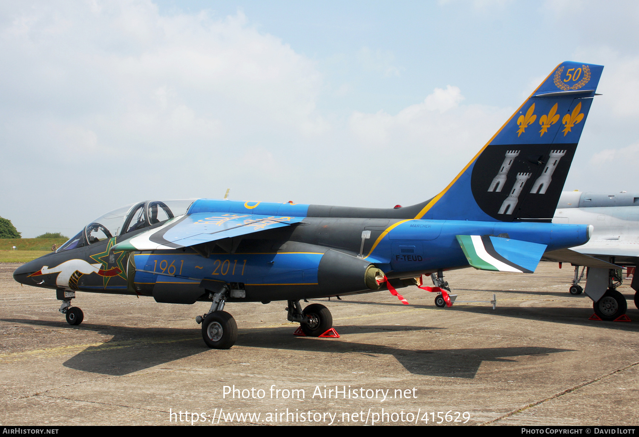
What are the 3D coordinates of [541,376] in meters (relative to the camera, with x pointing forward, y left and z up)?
(6.86, -3.24, -2.30)

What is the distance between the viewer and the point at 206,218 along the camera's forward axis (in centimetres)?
951

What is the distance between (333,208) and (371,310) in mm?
6170

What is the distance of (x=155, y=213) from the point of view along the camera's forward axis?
10.4m

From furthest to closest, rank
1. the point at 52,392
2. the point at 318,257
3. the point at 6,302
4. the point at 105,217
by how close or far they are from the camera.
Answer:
the point at 6,302
the point at 105,217
the point at 318,257
the point at 52,392

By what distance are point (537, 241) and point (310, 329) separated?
199 inches

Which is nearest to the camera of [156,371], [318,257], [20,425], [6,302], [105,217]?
[20,425]

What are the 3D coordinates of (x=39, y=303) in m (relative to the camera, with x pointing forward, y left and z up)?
(15.59, 9.25, -2.81)

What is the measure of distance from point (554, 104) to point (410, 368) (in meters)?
5.20

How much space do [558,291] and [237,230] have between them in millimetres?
19048

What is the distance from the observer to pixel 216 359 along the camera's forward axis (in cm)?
807

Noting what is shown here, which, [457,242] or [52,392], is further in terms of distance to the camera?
[457,242]

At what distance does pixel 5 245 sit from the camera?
68.5 meters

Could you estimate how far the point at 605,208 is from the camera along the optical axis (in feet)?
47.6

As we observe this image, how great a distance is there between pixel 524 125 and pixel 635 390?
14.8 ft

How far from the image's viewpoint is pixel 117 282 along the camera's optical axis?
10406mm

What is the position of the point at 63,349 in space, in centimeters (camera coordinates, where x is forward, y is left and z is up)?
(870, 472, -241)

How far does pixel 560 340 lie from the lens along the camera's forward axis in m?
9.80

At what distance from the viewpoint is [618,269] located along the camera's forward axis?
1415 centimetres

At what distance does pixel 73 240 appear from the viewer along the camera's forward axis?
11250mm

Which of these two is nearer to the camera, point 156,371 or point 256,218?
point 156,371

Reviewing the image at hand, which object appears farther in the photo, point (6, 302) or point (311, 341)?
point (6, 302)

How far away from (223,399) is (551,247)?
216 inches
